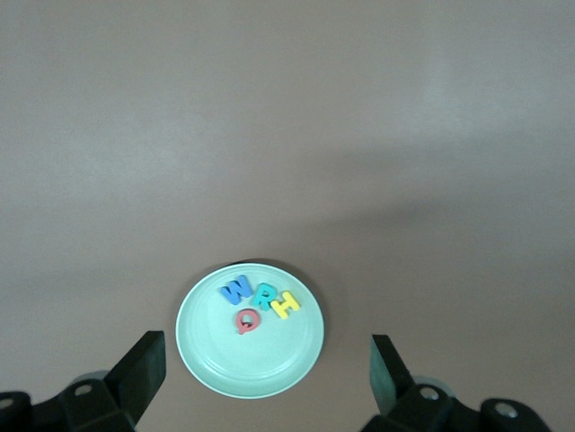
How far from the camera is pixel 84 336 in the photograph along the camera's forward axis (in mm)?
486

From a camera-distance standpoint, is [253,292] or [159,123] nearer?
[159,123]

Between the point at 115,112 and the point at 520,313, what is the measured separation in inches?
25.19

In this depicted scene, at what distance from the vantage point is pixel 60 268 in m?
0.47

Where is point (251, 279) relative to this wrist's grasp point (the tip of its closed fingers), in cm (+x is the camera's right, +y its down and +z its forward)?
(-4.4, 2.0, 31.7)

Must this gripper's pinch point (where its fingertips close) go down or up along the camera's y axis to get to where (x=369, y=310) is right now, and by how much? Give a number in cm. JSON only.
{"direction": "down", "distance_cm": 6.9}

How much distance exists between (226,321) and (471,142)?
419 mm

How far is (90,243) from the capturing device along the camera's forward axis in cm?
46.4

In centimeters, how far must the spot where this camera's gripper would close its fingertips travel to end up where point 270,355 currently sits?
36.5

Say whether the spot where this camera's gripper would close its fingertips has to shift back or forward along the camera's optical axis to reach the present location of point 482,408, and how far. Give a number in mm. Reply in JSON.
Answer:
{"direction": "back", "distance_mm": 65}

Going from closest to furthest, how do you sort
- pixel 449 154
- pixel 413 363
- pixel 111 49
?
pixel 111 49 → pixel 449 154 → pixel 413 363

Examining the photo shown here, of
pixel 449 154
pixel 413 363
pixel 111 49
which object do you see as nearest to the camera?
pixel 111 49

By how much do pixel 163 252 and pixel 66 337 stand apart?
18.6 cm

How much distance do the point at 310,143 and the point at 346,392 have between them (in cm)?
37.4

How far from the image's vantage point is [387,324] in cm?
51.2

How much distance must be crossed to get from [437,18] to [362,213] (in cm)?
26.7

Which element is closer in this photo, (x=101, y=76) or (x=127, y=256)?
(x=101, y=76)

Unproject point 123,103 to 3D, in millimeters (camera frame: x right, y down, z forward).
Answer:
(-210, -147, 436)

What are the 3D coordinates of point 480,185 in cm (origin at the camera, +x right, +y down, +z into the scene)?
(26.6, -4.7, 48.4)

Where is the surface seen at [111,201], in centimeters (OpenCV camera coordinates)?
(-23.5, -2.5, 45.6)

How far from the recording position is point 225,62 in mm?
436

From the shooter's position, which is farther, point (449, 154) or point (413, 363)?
point (413, 363)

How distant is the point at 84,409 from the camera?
0.313 ft

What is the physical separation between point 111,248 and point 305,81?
339 millimetres

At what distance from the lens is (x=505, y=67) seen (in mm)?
458

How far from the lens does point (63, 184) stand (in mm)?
449

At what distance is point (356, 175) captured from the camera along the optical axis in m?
0.47
